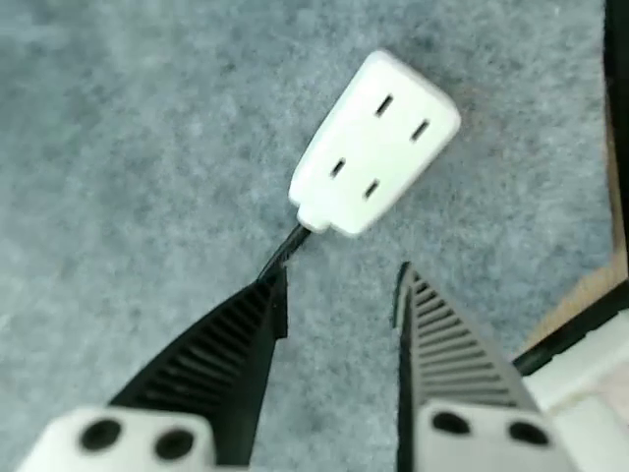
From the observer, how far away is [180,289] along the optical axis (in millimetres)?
179

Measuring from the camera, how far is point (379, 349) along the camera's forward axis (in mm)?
177

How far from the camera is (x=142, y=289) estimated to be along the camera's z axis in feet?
0.593

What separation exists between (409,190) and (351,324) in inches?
2.29

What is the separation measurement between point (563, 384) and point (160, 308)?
161mm

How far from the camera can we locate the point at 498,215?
15.1cm

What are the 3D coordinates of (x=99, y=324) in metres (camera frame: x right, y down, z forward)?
(-0.091, 0.037, 0.190)

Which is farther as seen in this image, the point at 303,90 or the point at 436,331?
the point at 303,90

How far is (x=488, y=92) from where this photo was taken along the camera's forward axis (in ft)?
0.450

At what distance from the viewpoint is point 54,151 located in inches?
6.36

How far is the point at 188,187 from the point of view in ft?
0.529

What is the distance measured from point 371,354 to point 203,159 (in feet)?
0.326

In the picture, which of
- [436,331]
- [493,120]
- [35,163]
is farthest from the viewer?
[35,163]

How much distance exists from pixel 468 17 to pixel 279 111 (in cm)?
6.3

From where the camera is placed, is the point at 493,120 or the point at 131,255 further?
the point at 131,255

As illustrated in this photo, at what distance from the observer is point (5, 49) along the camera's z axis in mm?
149

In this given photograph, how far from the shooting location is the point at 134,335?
19.0 centimetres

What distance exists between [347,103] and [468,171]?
0.150 feet

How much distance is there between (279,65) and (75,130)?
77mm

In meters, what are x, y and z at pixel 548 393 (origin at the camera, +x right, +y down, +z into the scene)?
(0.090, 0.060, 0.171)

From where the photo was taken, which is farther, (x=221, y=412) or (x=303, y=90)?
(x=303, y=90)

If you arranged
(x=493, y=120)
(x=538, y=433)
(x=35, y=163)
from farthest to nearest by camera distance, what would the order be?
(x=35, y=163)
(x=493, y=120)
(x=538, y=433)

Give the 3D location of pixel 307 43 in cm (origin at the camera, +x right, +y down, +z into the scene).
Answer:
(-0.2, -5.9, 13.7)
